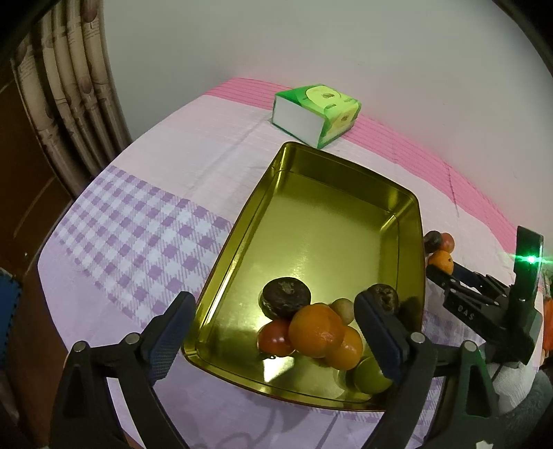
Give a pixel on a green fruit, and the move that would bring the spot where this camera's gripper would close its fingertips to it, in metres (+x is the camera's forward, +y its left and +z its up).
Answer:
(368, 378), offset (0.000, -0.076, -0.081)

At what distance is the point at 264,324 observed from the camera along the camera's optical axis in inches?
6.76

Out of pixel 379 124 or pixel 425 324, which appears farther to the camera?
pixel 379 124

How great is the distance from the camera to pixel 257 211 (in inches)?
8.74

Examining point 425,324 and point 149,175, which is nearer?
point 425,324

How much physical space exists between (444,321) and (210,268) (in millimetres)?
285

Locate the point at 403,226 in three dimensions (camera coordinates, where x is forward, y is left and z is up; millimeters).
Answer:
(229, -158, 11)

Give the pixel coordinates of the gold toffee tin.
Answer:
(238, 235)

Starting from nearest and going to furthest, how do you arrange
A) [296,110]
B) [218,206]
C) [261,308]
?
1. [261,308]
2. [218,206]
3. [296,110]

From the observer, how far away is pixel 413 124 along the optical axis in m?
0.354

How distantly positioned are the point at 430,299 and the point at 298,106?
0.314 meters

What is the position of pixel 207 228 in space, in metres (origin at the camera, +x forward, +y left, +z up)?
(0.210, 0.069, 0.007)

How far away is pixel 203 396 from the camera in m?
0.132

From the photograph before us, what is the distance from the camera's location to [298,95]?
270mm

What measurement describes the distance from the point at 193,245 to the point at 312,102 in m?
0.251

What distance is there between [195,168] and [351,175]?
194mm

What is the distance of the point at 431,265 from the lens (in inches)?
8.09

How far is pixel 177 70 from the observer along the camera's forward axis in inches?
18.19

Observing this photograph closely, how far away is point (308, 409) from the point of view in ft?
0.449
